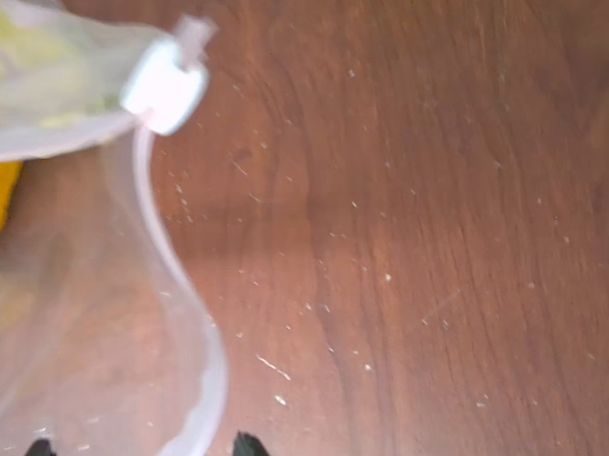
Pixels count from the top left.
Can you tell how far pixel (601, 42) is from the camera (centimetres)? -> 24
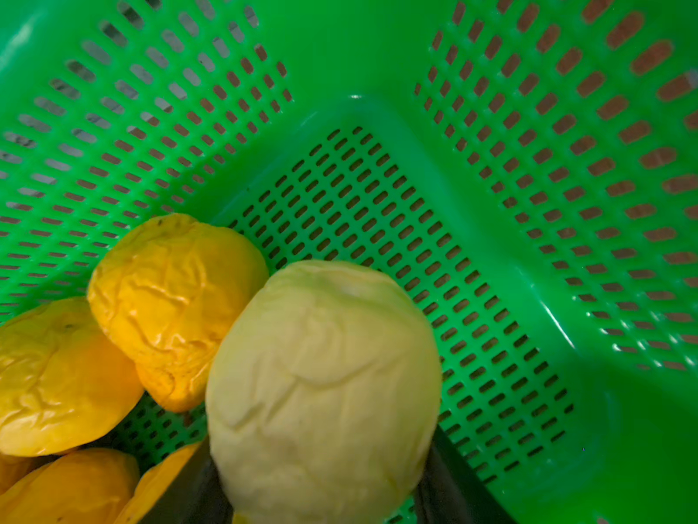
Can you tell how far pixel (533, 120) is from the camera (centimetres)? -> 9
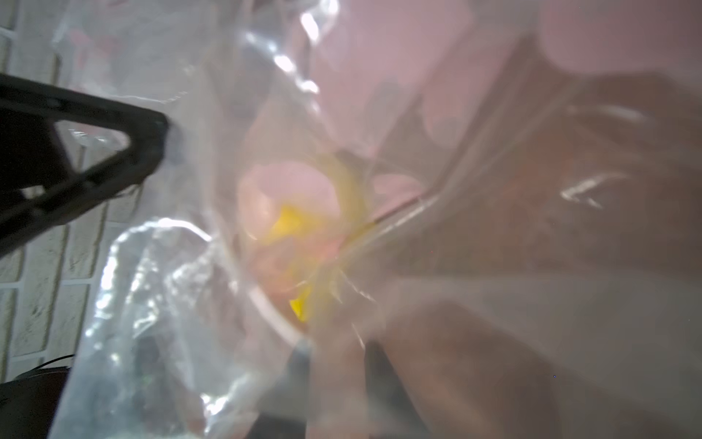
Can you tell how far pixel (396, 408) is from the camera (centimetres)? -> 6
